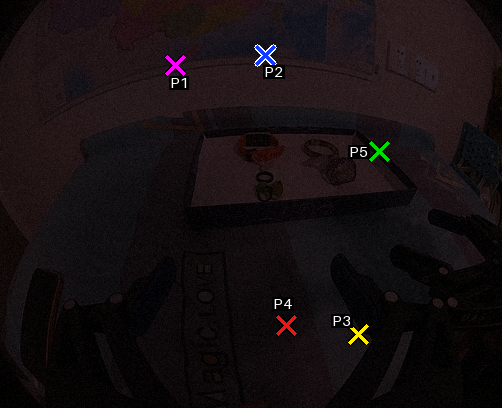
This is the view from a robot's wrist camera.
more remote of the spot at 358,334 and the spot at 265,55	The spot at 265,55.
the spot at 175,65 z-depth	29 centimetres.
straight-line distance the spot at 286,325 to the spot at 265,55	42 centimetres.
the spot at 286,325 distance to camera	12 centimetres.
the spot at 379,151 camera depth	27 centimetres.
